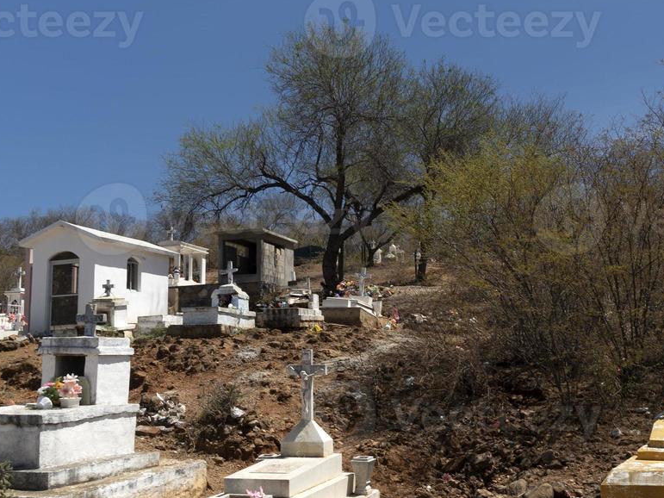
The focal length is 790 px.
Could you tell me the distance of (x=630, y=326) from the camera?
1050cm

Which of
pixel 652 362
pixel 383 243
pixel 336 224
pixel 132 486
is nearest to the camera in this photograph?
pixel 132 486

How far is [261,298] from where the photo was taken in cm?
2227

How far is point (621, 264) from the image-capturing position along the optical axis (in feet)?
33.1

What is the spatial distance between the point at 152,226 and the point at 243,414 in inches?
1655

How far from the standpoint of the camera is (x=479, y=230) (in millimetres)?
11093

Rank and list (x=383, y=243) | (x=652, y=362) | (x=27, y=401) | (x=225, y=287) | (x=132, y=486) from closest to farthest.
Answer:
(x=132, y=486) < (x=652, y=362) < (x=27, y=401) < (x=225, y=287) < (x=383, y=243)

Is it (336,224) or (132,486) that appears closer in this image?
(132,486)

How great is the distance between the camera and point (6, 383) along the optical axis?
45.8ft

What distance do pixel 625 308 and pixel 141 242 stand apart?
50.5 feet

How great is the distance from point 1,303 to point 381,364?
24355 millimetres

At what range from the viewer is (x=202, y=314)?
1691 cm

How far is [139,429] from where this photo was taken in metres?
11.2

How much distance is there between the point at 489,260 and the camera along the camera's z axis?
10.8 metres

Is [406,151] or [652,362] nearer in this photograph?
[652,362]

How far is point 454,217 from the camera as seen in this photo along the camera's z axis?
1153 cm

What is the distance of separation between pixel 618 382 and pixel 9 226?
56506 millimetres

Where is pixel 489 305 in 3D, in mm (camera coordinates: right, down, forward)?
(2357, 842, 11600)

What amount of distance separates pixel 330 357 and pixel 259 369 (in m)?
1.23

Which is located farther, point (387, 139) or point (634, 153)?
point (387, 139)

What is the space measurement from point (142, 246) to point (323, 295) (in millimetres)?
5502

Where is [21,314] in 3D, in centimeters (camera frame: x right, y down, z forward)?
(-876, 185, 2326)

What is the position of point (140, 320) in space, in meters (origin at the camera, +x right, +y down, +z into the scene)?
(-4.40, 1.65, 18.72)
